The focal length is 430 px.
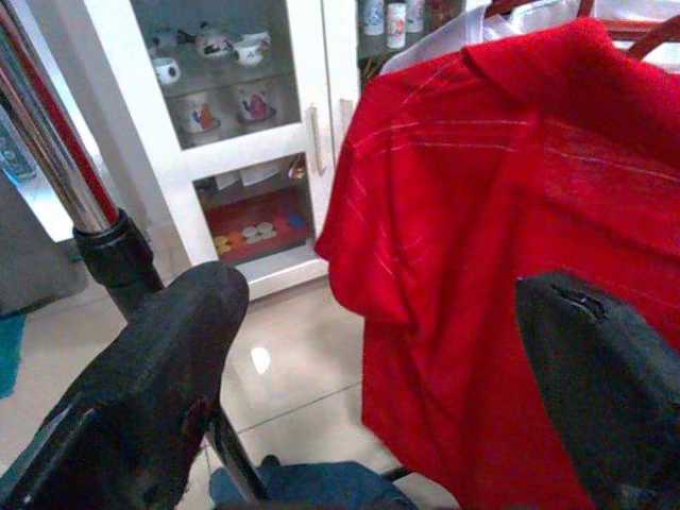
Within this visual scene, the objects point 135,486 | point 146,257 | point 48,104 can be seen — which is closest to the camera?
point 135,486

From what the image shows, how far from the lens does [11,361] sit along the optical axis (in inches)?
39.73

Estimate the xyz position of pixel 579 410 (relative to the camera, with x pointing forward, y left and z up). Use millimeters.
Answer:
(77, -42, -28)

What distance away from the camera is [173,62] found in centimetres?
77.3

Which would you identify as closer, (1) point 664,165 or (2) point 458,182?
(1) point 664,165

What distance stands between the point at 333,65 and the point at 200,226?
41.1 cm

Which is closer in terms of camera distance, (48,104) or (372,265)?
(48,104)

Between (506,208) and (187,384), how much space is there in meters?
0.25

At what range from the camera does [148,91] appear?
70.7 centimetres

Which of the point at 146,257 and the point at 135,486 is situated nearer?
the point at 135,486

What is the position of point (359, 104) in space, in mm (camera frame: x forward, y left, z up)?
(319, -11, 112)

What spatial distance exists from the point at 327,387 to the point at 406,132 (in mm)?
735

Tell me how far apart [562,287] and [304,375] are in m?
0.92

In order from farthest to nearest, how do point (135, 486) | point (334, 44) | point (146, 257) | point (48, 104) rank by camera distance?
point (334, 44) > point (146, 257) > point (48, 104) > point (135, 486)

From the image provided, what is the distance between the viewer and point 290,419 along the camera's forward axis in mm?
882

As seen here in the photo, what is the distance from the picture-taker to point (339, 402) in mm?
906

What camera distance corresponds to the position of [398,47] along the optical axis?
85.3 cm

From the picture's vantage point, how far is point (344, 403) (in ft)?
2.96

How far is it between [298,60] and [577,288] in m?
0.78

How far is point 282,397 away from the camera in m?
0.92

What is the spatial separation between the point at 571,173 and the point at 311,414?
771 millimetres

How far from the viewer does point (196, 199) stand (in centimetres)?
85.0

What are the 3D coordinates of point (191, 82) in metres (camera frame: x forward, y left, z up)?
(0.793, 0.281, 0.321)
